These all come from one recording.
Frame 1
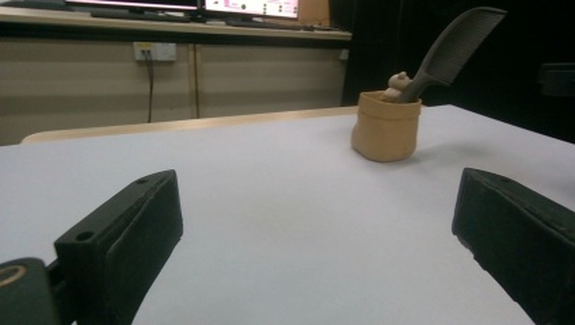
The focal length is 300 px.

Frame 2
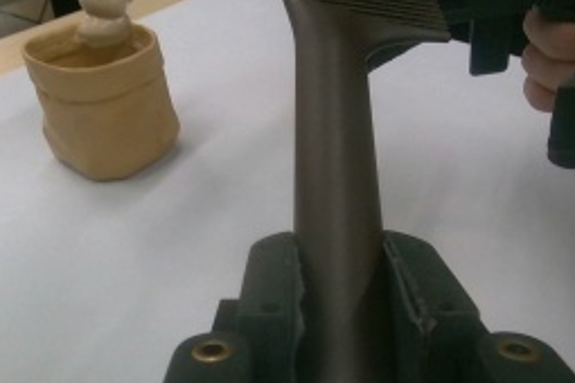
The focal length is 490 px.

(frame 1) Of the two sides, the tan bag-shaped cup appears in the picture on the right.
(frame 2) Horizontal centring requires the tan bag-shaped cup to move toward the right.
